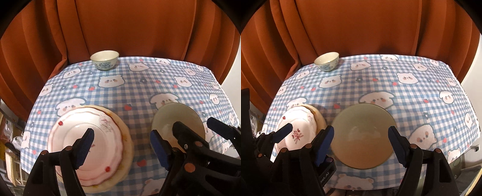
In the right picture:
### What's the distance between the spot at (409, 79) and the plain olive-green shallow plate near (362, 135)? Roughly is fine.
0.32 m

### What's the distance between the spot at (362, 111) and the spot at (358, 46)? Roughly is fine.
0.42 m

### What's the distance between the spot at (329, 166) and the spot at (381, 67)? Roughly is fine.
0.44 m

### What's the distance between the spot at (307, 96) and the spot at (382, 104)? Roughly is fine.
0.29 m

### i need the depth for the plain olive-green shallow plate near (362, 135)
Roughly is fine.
0.19 m

